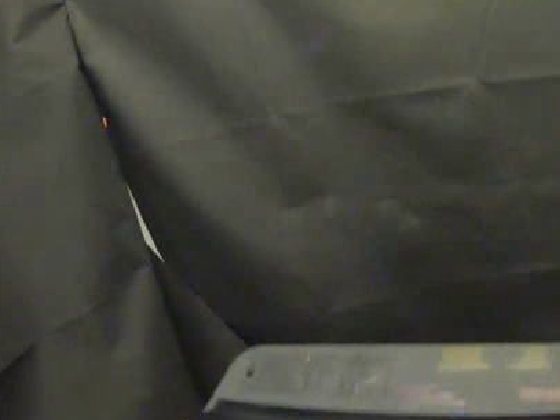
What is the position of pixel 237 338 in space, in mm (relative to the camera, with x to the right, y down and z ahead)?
(-93, 303, 902)

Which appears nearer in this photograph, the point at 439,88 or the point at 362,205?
the point at 439,88

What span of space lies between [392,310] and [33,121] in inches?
29.28

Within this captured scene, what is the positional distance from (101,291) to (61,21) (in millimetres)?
542

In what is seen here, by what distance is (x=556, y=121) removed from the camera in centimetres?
62.6

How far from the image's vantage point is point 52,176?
2.137ft

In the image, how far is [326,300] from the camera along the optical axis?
0.838m

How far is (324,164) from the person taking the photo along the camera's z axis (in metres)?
0.757

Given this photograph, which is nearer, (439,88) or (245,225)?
(439,88)

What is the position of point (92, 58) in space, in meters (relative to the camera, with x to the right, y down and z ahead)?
(-0.321, -0.307, 0.688)

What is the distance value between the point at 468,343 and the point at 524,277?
0.649ft

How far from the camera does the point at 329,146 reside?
74.6 cm

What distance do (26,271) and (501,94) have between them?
804mm

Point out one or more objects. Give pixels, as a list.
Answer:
- washing machine (440, 379)

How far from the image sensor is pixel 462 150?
2.281 ft

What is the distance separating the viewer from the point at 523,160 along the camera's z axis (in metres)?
0.667

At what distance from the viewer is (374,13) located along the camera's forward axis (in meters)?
0.658
